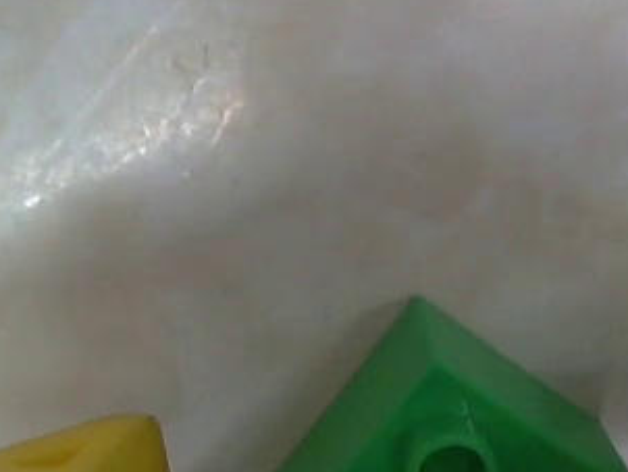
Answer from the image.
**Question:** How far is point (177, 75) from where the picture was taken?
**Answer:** 9.7 centimeters

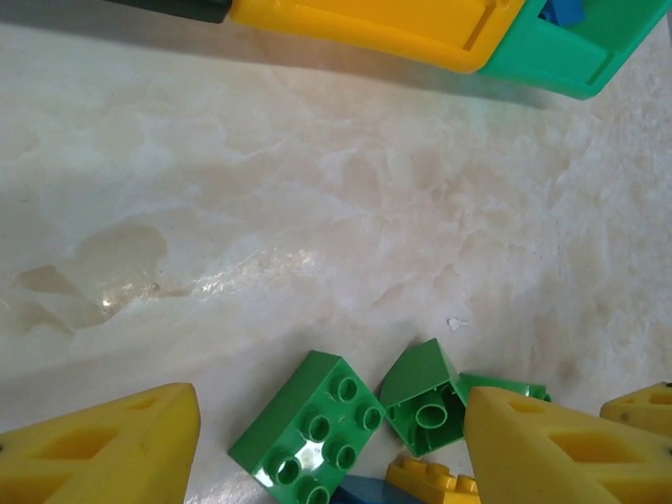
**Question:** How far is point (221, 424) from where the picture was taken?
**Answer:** 14.0 centimeters

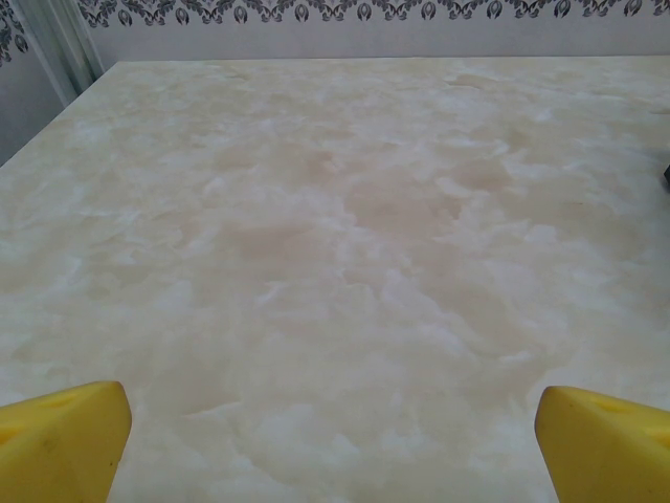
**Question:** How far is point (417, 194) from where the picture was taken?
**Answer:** 26.1 centimeters

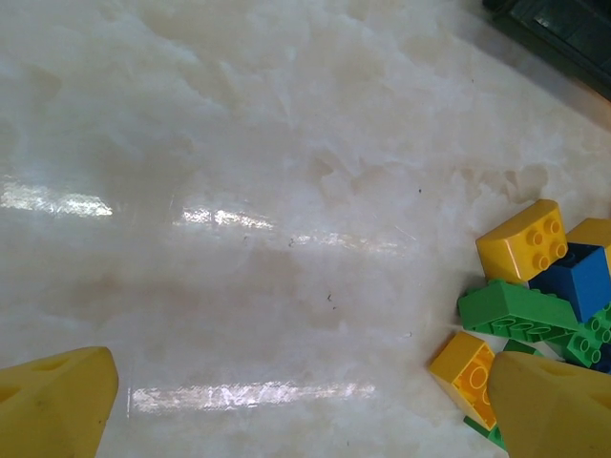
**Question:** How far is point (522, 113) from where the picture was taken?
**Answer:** 23.7 centimeters

